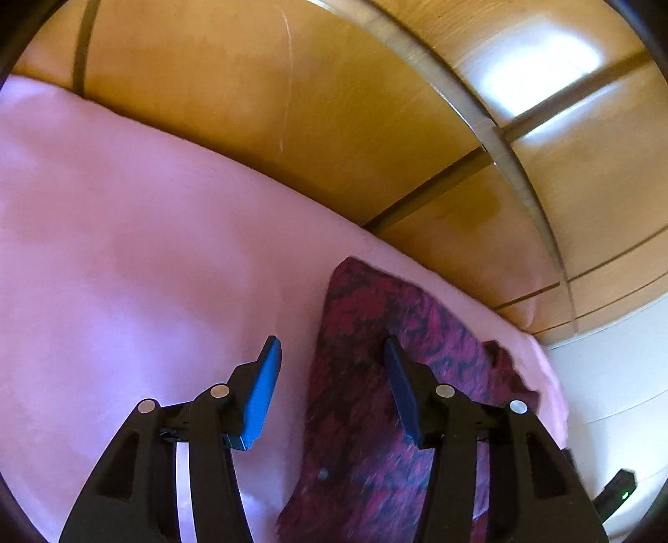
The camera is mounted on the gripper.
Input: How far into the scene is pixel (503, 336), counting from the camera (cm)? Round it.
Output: Depth: 43 centimeters.
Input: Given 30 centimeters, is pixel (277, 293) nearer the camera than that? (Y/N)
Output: Y
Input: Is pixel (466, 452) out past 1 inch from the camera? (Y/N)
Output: Y
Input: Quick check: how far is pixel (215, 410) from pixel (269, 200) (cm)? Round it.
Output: Roughly 17 centimeters.
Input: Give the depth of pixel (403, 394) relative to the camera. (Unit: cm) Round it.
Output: The camera is 9 centimeters from pixel (403, 394).
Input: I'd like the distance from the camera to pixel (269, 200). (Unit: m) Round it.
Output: I'd estimate 0.20 meters.
